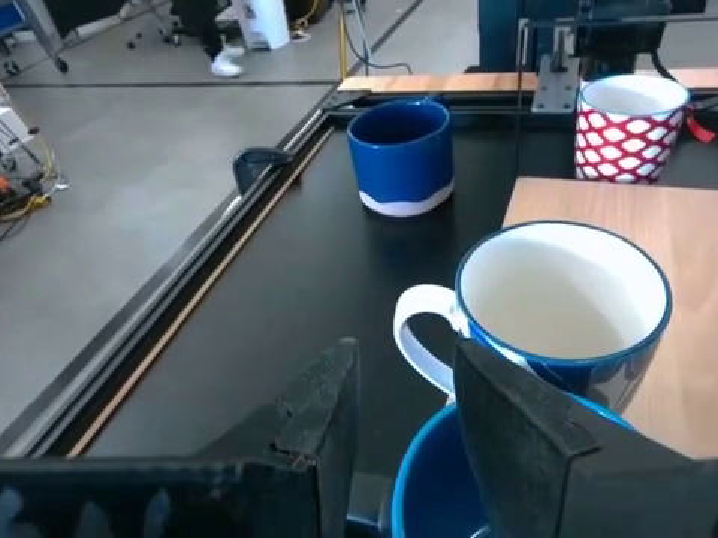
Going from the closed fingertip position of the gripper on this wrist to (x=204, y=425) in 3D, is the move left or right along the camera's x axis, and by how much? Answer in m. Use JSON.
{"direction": "left", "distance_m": 0.126}

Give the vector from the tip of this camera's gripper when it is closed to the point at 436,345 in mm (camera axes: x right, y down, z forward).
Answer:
(48, 39, 263)

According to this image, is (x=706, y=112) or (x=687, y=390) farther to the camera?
(x=706, y=112)

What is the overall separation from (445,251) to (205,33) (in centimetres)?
455.1

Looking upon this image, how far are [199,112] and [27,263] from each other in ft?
4.878

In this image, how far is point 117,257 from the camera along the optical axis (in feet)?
6.912

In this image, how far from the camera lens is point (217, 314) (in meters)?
0.445

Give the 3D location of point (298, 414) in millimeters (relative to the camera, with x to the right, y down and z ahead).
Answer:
(-9, 21, 69)

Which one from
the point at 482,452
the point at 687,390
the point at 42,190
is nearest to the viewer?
the point at 482,452

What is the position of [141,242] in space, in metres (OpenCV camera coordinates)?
(-0.967, -0.116, 2.156)

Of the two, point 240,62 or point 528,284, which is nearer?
point 528,284

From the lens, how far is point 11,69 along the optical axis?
4543 millimetres

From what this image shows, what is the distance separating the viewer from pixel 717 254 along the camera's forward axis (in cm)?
32.8

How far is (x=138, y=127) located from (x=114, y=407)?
3237 mm

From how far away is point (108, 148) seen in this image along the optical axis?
118.50 inches

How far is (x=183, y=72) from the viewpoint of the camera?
3.897 m

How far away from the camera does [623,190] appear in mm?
407

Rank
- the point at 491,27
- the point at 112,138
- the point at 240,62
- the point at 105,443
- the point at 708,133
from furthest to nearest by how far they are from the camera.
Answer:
1. the point at 240,62
2. the point at 112,138
3. the point at 491,27
4. the point at 708,133
5. the point at 105,443

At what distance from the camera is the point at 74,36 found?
16.514 ft

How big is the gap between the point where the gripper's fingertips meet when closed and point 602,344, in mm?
148

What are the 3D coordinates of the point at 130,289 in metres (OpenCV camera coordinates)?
(-0.906, 0.081, 1.925)

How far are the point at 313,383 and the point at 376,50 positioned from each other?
3715 millimetres

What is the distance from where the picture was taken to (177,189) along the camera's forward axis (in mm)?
2471

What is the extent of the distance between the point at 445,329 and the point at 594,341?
0.167 m

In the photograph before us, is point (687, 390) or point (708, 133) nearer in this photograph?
point (687, 390)

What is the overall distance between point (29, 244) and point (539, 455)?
9.103 ft

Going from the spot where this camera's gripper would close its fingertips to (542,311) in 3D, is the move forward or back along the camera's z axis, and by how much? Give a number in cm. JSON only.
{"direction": "forward", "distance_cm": 11.9}
